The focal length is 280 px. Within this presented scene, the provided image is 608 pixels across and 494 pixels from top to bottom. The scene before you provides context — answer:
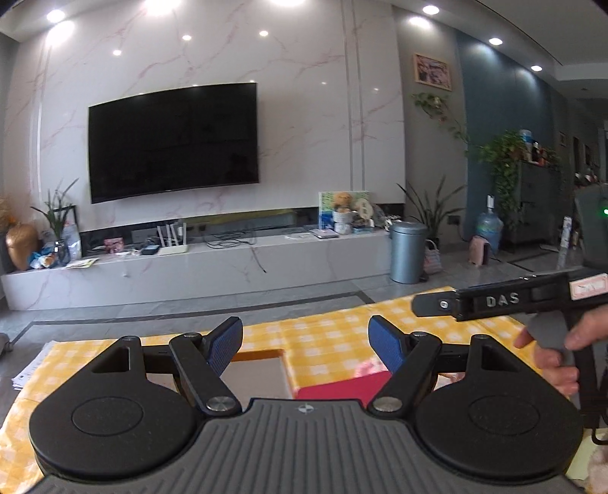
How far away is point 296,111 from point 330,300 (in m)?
1.239

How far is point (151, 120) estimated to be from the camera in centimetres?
142.1

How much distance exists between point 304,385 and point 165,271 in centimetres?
139.5

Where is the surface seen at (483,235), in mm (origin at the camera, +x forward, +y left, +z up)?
(2232, -1629, 164)

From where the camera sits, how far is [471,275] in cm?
183.3

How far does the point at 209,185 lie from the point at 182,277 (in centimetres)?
58.0

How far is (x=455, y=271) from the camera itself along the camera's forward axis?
1920 millimetres

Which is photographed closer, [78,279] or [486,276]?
[78,279]

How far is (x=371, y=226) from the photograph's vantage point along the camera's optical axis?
1955 millimetres

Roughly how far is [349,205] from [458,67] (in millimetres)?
1792

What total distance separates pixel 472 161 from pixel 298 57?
5.738 ft

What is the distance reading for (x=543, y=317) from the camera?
0.483ft

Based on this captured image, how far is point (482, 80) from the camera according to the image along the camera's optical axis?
201.4 centimetres

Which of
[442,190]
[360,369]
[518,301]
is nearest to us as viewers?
[518,301]

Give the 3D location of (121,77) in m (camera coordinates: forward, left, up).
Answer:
(1.342, 1.239, 1.188)

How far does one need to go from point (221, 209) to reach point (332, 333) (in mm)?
1421

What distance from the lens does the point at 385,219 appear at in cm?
200.6

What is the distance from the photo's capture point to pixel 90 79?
1264 millimetres

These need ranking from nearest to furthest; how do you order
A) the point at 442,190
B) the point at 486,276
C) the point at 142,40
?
the point at 142,40, the point at 486,276, the point at 442,190

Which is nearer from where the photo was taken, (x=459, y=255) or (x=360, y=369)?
(x=360, y=369)

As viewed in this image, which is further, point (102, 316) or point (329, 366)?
point (102, 316)

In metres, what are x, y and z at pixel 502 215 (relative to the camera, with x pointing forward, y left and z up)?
(2.332, -1.974, 0.381)

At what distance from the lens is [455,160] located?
2165mm
